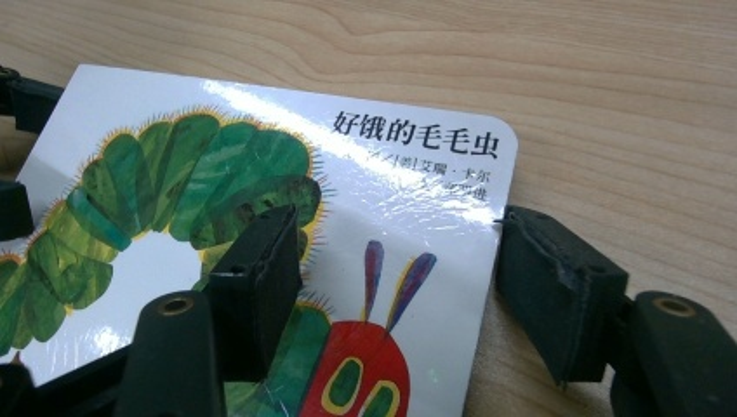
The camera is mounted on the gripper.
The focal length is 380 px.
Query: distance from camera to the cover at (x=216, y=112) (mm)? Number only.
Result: 124
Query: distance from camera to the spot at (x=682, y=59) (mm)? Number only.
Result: 124
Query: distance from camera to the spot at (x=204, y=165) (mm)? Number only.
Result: 115
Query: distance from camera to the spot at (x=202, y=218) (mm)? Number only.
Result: 106
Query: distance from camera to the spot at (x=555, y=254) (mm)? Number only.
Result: 69
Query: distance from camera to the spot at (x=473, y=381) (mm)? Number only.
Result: 102
